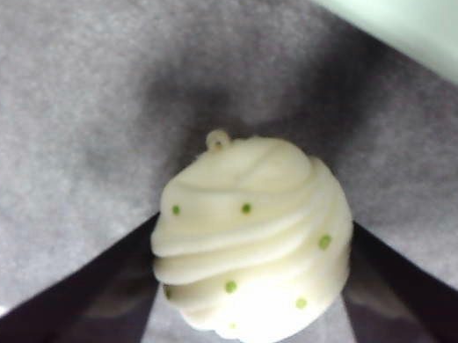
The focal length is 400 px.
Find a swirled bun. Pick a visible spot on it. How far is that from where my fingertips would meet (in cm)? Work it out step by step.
Where the fingertips would meet: pixel (250, 225), depth ≈ 12.3 cm
Swirled bun: pixel (253, 238), depth ≈ 9.1 cm
Forward = object depth - fingertip depth = 9.1 - 12.3 = -3.2 cm
Right of the fingertips ≈ 0.0 cm
Down from the fingertips ≈ -0.5 cm
Distance = √(forward² + right² + down²) = √((-3.2)² + 0.0² + (-0.5)²) = 3.2 cm
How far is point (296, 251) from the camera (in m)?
0.092
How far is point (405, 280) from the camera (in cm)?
8.2
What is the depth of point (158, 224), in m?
0.101
